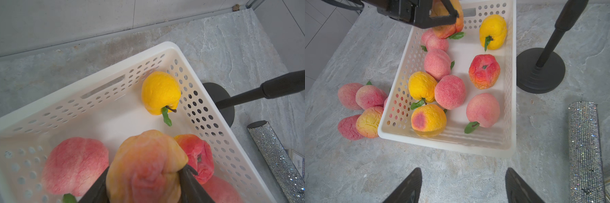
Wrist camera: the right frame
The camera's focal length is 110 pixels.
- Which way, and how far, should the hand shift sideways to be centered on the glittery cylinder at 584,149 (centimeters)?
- Right 20.1 cm.
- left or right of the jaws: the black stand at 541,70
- Right.
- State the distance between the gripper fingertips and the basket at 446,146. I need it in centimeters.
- 9.9 cm.
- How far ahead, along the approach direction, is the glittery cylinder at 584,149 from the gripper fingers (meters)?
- 0.079 m.
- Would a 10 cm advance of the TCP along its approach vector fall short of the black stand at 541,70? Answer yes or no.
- Yes.
